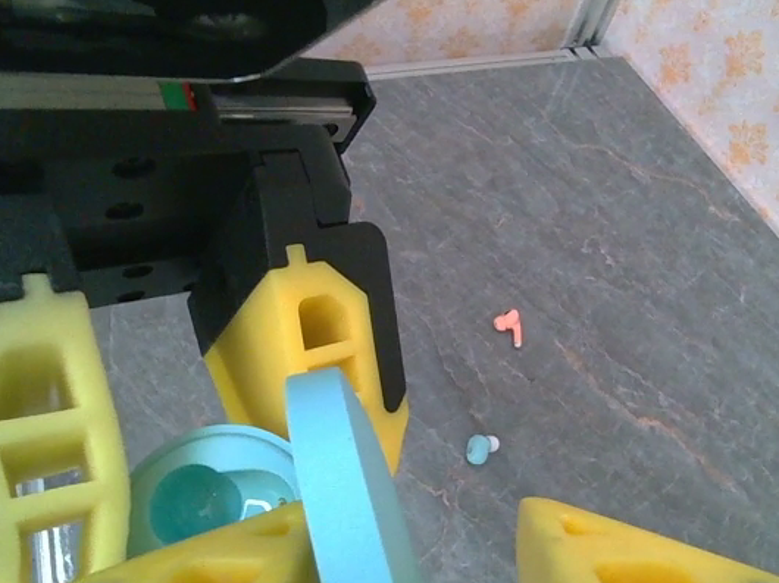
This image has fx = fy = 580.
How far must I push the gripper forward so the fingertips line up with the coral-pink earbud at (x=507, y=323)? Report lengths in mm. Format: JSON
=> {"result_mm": 359}
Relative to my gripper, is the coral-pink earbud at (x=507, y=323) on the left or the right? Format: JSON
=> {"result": "right"}
